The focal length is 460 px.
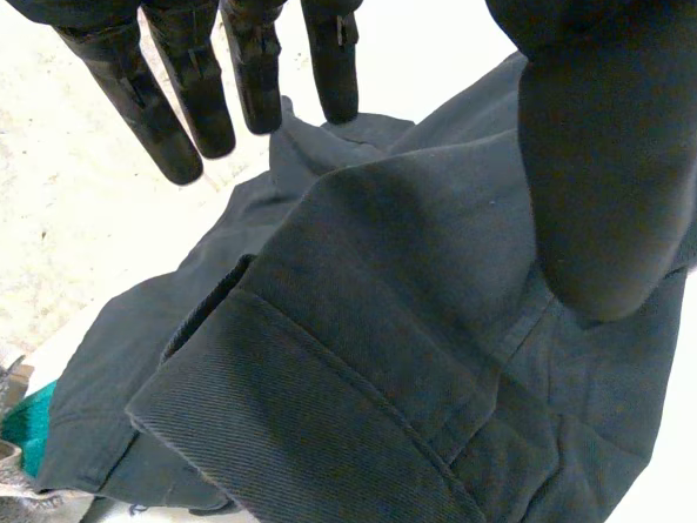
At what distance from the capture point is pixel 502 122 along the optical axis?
1.006ft

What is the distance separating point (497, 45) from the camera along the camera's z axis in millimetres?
502

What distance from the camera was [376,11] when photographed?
736mm

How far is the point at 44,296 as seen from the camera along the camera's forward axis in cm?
59.9

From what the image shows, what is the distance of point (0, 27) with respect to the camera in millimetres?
499

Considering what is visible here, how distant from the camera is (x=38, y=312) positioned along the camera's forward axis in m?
0.600

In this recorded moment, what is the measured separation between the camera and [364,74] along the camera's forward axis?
0.722 metres

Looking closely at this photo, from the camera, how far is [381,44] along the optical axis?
0.755m

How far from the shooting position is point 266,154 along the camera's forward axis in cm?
68.8
